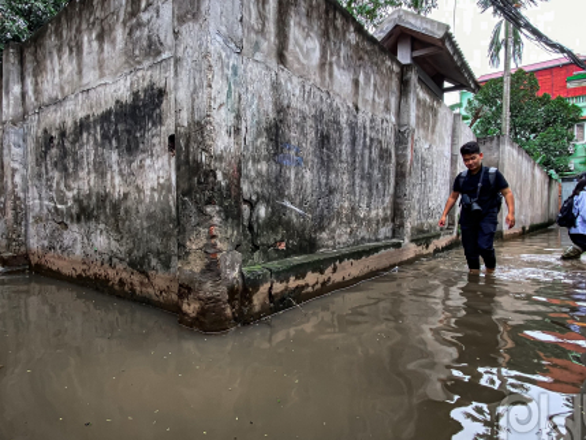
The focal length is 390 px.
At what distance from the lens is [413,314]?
3028mm

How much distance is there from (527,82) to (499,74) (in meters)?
8.65

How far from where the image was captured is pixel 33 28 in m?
9.25

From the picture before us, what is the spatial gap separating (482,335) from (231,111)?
220 cm

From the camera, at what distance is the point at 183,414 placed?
1.58 metres

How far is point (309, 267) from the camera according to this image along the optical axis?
338 cm

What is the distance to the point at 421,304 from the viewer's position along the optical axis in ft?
11.0

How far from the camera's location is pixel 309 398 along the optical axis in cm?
175

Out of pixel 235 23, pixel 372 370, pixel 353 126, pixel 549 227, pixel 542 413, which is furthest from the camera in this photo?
pixel 549 227

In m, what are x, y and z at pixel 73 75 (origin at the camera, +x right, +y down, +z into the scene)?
(-2.19, -1.43, 3.78)

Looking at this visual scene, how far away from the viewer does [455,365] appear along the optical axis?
2.11m

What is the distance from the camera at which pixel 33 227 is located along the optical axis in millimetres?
4396

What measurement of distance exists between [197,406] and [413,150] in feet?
16.1

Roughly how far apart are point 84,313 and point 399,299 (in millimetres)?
2610

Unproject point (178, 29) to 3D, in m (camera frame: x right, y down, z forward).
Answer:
(-0.80, -1.31, 2.68)

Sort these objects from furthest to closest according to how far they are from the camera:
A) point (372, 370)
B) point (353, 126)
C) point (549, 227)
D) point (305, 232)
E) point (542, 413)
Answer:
point (549, 227) > point (353, 126) > point (305, 232) > point (372, 370) > point (542, 413)

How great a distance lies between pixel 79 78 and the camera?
3707 millimetres

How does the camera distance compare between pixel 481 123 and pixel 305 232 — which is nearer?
pixel 305 232

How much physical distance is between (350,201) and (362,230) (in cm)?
49

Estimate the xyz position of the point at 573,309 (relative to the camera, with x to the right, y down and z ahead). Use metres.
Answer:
(2.20, 0.71, 3.24)

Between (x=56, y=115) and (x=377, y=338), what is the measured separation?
151 inches

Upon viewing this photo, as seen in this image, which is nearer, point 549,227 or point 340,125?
point 340,125
